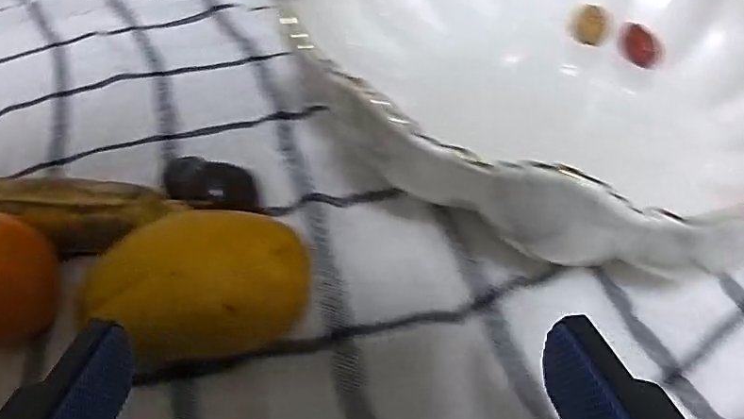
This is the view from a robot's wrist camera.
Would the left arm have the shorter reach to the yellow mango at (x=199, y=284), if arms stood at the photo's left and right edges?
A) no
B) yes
B
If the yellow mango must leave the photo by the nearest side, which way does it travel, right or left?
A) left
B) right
A
